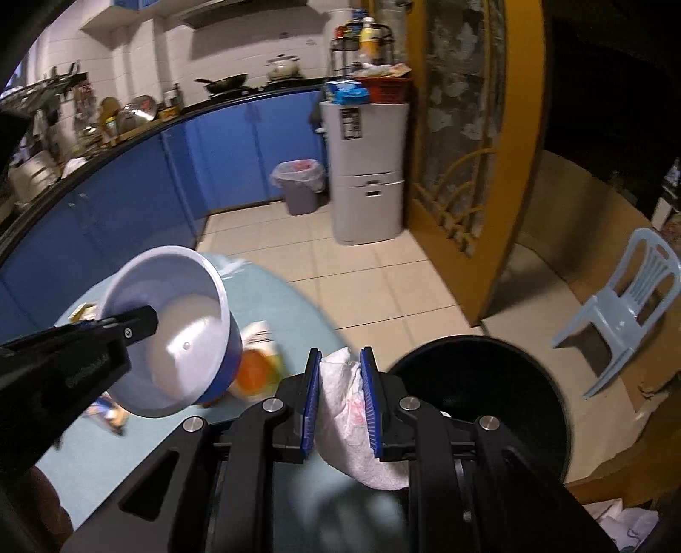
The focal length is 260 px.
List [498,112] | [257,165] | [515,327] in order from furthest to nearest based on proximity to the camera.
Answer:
[257,165] > [515,327] > [498,112]

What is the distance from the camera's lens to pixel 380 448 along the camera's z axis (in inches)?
2.44

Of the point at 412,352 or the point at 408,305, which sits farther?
the point at 408,305

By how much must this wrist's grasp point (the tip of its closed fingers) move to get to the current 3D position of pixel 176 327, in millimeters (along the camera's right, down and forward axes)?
(-102, -13, 8)

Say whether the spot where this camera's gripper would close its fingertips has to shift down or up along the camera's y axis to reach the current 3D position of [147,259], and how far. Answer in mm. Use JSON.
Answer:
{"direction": "up", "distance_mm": 52}

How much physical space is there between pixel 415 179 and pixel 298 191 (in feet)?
2.281

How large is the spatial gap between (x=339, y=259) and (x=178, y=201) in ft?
3.158

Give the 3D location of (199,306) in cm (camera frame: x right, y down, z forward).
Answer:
(-8.4, 1.0, 14.1)

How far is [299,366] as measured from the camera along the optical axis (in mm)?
207

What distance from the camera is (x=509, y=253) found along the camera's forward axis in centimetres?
66.1

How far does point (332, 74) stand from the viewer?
1.170 meters

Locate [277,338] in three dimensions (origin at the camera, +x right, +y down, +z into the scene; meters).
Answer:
(-0.056, 0.045, 0.228)

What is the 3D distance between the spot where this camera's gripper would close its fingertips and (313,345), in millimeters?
97

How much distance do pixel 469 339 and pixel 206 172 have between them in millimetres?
1789

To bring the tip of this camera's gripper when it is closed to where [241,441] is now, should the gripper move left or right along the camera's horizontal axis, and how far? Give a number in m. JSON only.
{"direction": "left", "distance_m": 0.027}

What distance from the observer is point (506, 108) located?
0.451m

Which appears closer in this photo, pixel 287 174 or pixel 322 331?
pixel 322 331

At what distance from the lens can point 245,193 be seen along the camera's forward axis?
64.26 inches

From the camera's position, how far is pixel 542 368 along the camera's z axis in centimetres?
20.0

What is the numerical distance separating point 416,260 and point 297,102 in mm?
1163

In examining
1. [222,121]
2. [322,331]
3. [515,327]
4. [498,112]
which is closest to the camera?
[322,331]

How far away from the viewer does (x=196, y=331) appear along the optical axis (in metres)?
0.138

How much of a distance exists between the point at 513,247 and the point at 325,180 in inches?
49.40

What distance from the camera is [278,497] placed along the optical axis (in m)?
0.131

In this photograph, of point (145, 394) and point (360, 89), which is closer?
point (145, 394)

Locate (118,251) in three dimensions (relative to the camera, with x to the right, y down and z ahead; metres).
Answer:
(-0.793, -0.135, 0.672)

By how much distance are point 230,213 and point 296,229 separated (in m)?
0.604
